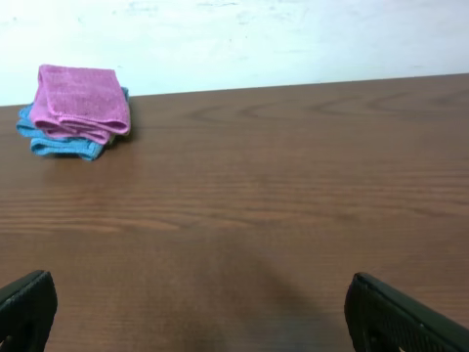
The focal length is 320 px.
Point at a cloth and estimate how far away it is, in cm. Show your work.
Pixel: (81, 104)
Opposite edges: (35, 101), (128, 108)
Size in pixels = √((128 − 35)² + (108 − 101)²) = 93 px
Physical size ≈ 12.0 cm
Distance = focal length × physical size ÷ size in pixels = 320 × 12.0 ÷ 93 = 41.3 cm
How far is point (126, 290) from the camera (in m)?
0.275
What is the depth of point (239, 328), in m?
0.242
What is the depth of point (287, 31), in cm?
57.2
